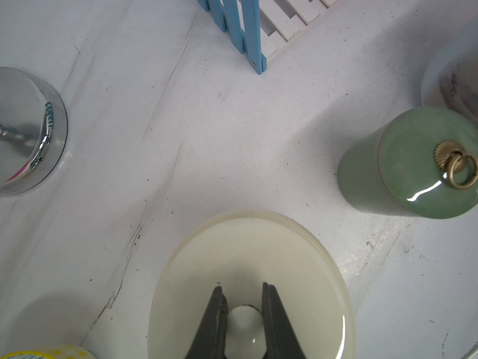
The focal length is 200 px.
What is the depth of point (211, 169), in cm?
23.7
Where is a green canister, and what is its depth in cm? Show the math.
Location: (418, 170)
Opposite edges: (411, 215), (419, 107)
Apparent size = √((419 − 411)² + (215 − 107)²) = 108 px
True size ≈ 7.3 cm
Distance from the camera = focal length × true size ÷ apparent size = 200 × 7.3 ÷ 108 = 13.5 cm
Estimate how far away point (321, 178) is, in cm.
23.2
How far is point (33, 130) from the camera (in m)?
0.23
